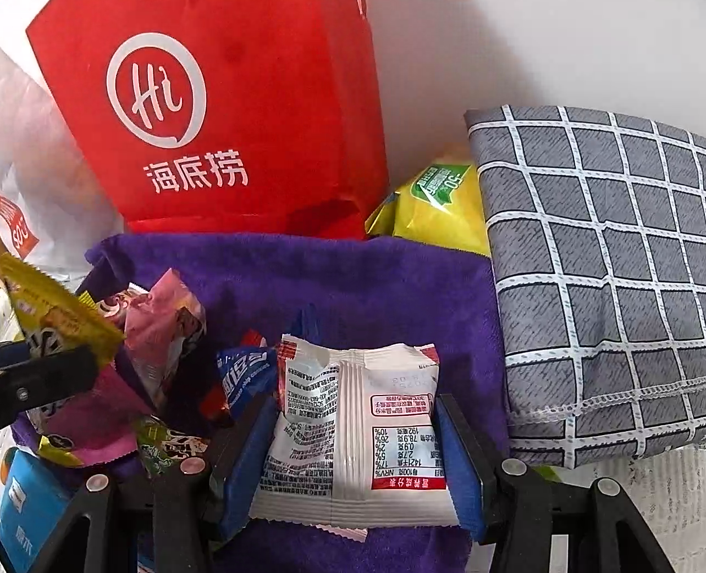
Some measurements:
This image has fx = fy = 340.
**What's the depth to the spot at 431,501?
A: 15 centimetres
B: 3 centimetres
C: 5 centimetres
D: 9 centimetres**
D

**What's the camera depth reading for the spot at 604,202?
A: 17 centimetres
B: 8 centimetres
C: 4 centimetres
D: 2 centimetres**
A

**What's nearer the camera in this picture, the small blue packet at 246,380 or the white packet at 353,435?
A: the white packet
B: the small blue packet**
A

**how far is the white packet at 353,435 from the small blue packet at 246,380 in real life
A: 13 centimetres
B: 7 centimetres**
B

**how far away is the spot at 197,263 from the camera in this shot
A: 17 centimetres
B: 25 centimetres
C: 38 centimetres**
B

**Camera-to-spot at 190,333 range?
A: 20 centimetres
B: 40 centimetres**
A

